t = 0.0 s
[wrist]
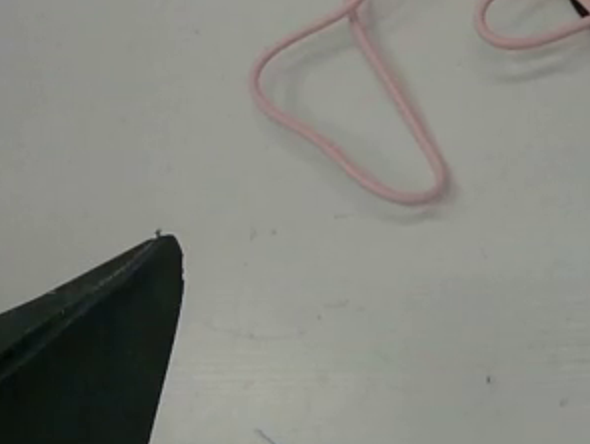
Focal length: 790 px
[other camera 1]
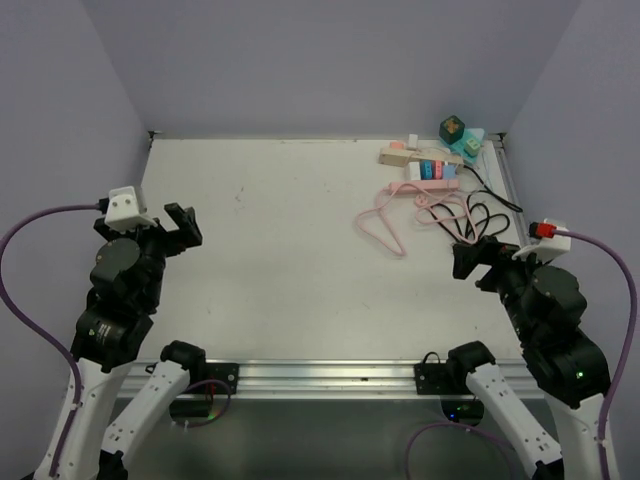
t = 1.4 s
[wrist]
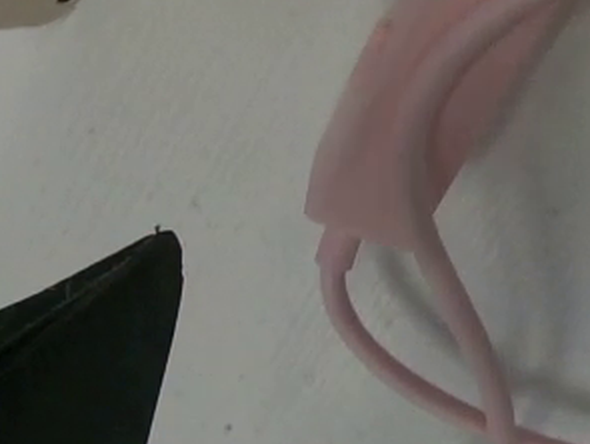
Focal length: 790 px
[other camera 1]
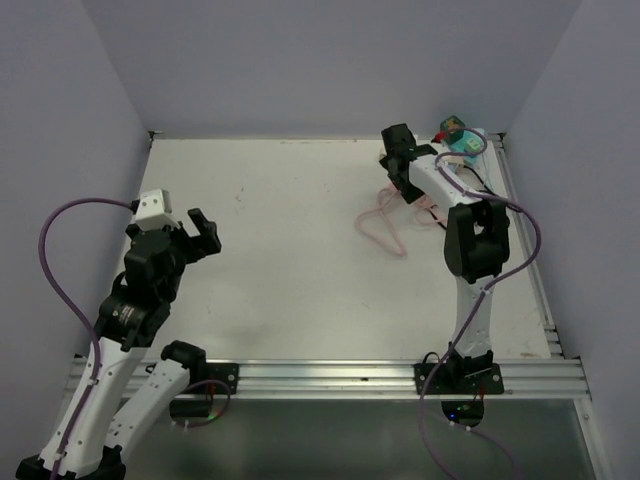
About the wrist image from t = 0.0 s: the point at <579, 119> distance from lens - 18.5 in
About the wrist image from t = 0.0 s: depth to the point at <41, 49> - 27.2 in
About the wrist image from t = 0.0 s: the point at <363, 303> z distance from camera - 19.2 in
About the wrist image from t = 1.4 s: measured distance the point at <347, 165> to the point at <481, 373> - 2.9 in
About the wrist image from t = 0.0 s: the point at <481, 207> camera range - 18.8 in
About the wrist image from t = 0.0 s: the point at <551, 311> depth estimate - 17.2 in
